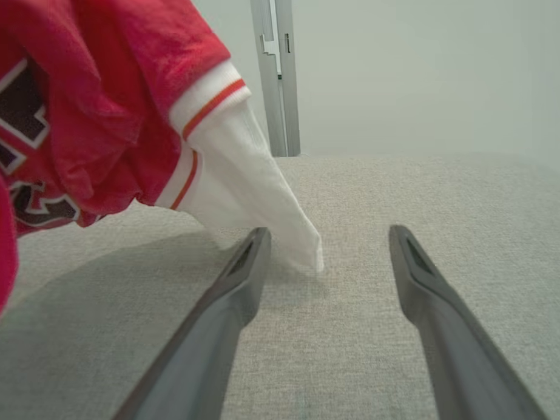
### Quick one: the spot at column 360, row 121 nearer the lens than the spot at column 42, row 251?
nope

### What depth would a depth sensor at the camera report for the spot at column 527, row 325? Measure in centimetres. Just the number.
18.0

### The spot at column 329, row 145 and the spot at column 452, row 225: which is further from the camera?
spot at column 329, row 145

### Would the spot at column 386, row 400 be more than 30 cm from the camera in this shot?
nope

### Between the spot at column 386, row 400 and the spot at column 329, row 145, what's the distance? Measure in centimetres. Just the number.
63.4

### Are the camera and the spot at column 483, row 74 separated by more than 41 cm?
yep

